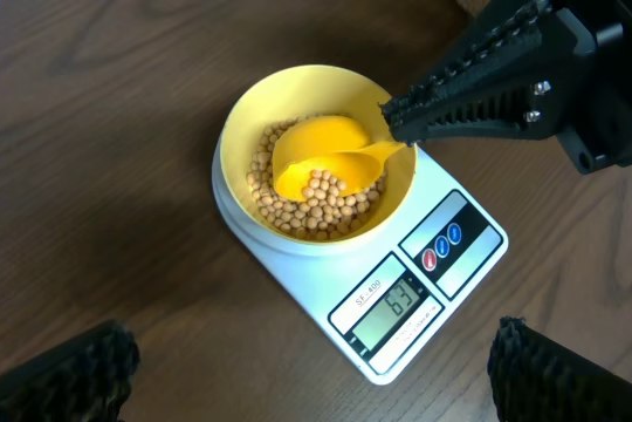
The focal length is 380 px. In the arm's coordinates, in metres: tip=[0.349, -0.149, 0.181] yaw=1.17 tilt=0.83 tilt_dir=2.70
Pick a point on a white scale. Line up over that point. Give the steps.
White scale: at (379, 292)
Going straight down, the gripper lands at: (302, 356)
Gap right in the image ≈ 0.053 m
Gap up in the image ≈ 0.043 m
Image right, in the arm's axes = (cos(yaw), sin(yaw)) = (cos(1.17), sin(1.17)) = (0.390, 0.921)
Image up, in the arm's axes = (-sin(yaw), cos(yaw)) = (-0.921, 0.390)
Move = gap right × image right + gap up × image up = 0.053 × (0.390, 0.921) + 0.043 × (-0.921, 0.390) = (-0.019, 0.066) m
New position = tip + move = (0.349, -0.149) + (-0.019, 0.066) = (0.330, -0.083) m
Length of the move = √((-0.019)² + 0.066²) = 0.069 m
Lined up before moving (within 0.02 m)? 0.069 ≥ 0.02, so no
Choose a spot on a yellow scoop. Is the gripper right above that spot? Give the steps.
Yellow scoop: at (325, 142)
Going straight down, the gripper lands at: (302, 356)
Gap right in the image ≈ 0.008 m
Gap up in the image ≈ 0.105 m
Image right, in the arm's axes = (cos(yaw), sin(yaw)) = (cos(1.17), sin(1.17)) = (0.390, 0.921)
Image up, in the arm's axes = (-sin(yaw), cos(yaw)) = (-0.921, 0.390)
Move = gap right × image right + gap up × image up = 0.008 × (0.390, 0.921) + 0.105 × (-0.921, 0.390) = (-0.094, 0.048) m
New position = tip + move = (0.349, -0.149) + (-0.094, 0.048) = (0.255, -0.101) m
Length of the move = √((-0.094)² + 0.048²) = 0.106 m
Lined up (within 0.02 m)? 0.106 ≥ 0.02, so no
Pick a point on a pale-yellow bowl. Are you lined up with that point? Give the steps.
Pale-yellow bowl: at (307, 89)
Going straight down, the gripper lands at: (302, 356)
Gap right in the image ≈ -0.003 m
Gap up in the image ≈ 0.174 m
Image right, in the arm's axes = (cos(yaw), sin(yaw)) = (cos(1.17), sin(1.17)) = (0.390, 0.921)
Image up, in the arm's axes = (-sin(yaw), cos(yaw)) = (-0.921, 0.390)
Move = gap right × image right + gap up × image up = -0.003 × (0.390, 0.921) + 0.174 × (-0.921, 0.390) = (-0.161, 0.065) m
New position = tip + move = (0.349, -0.149) + (-0.161, 0.065) = (0.188, -0.084) m
Length of the move = √((-0.161)² + 0.065²) = 0.174 m
Lined up (within 0.02 m)? 0.174 ≥ 0.02, so no
